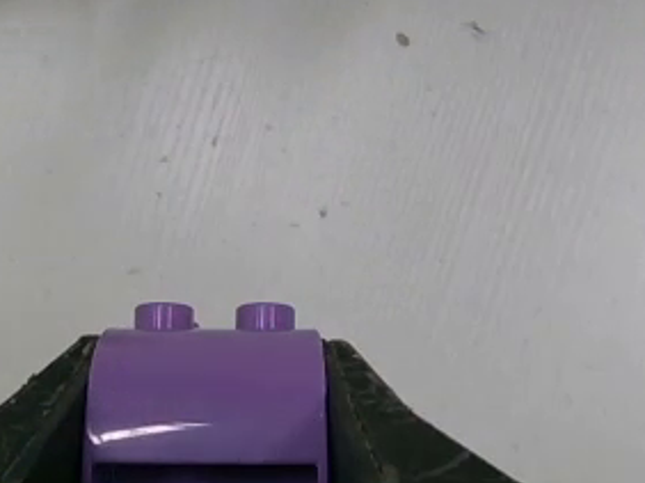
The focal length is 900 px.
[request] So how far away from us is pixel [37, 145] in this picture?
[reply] 336 millimeters
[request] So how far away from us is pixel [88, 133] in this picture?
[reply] 336 millimeters
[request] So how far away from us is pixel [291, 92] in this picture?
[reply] 336 millimeters
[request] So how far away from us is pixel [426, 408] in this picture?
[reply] 325 millimeters
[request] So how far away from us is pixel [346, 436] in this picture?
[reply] 104 millimeters
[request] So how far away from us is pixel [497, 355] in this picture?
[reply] 326 millimeters
